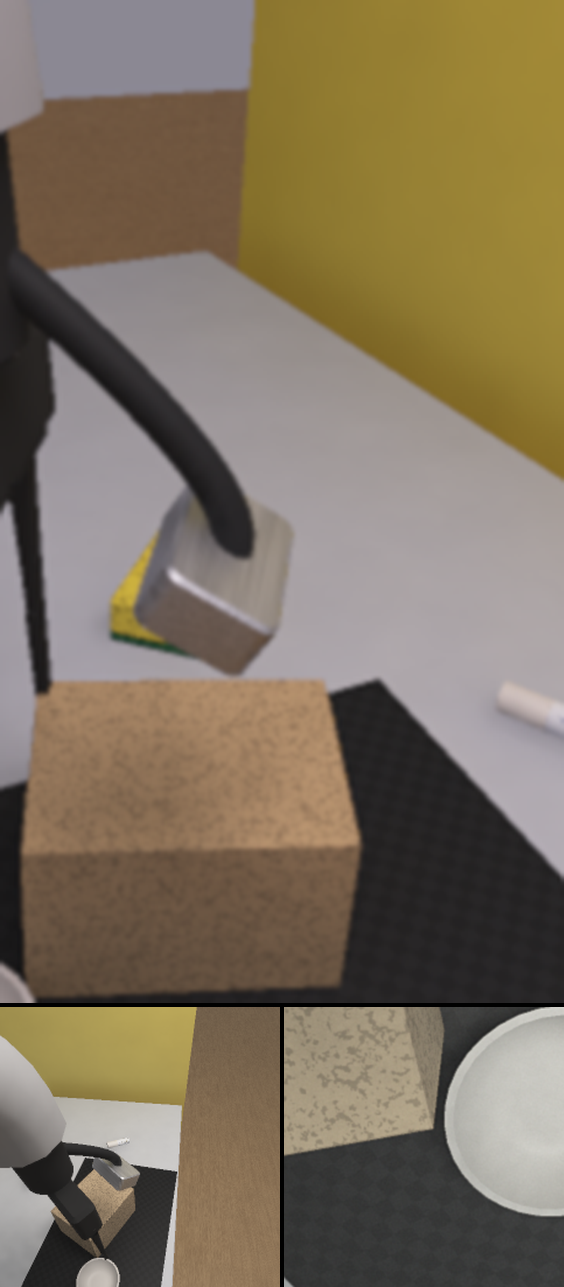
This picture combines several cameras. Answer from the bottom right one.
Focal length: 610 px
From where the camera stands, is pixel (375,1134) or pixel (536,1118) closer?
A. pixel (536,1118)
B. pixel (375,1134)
B. pixel (375,1134)
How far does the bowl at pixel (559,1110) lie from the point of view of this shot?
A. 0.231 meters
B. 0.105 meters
A. 0.231 meters
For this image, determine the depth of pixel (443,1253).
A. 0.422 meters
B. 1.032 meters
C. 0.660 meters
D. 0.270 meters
D. 0.270 meters
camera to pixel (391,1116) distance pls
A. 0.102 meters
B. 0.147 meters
B. 0.147 meters
